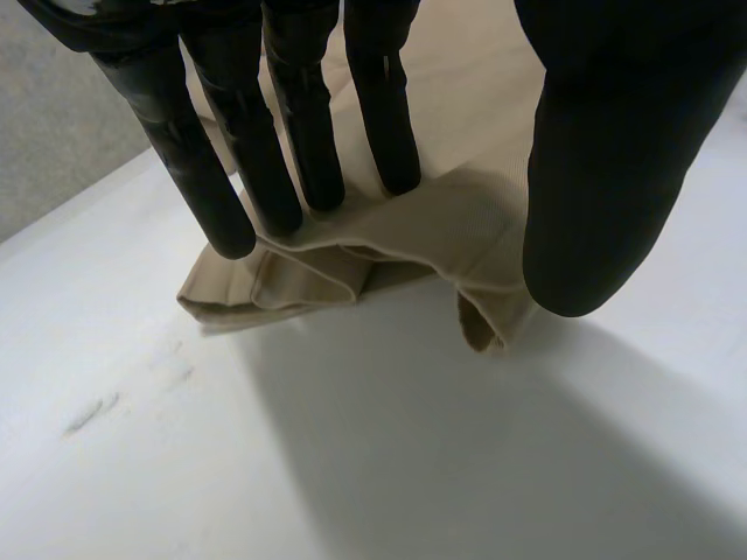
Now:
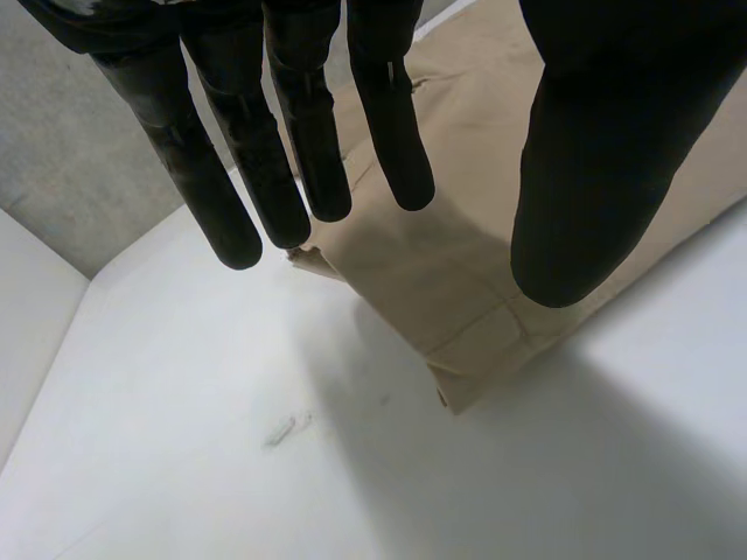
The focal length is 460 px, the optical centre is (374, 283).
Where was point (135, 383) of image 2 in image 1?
out of view
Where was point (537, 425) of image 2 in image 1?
[310, 382]
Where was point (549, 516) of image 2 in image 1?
[300, 462]
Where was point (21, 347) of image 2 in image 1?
out of view
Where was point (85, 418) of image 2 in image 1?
out of view
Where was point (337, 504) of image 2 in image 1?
[118, 478]
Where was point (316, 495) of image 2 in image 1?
[101, 472]
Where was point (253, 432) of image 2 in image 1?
[57, 419]
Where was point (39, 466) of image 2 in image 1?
out of view
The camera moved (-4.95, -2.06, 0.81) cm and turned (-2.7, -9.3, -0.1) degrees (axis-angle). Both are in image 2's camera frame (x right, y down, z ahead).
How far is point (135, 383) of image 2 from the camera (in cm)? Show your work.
Match in image 1: out of view, so can't triangulate
Depth by eye ≈ 32.7 cm
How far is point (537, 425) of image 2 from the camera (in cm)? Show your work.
Match in image 1: (310, 382)
Lens distortion: small
Corrected for the turn = (310, 382) rotated by (2.7, 9.3, 0.1) degrees = (385, 359)
Shift in x = 385 − 537 = -152 px
Pixels from centre = 385 − 374 = 11 px
Depth = (focal length × move right − pixels from centre × move ahead) ÷ shift = (460 × (-4.95) − 11 × 0.81) ÷ (-152) = (-2277 − 8.91) ÷ (-152) = -2285.91 ÷ (-152) = 15.0 cm
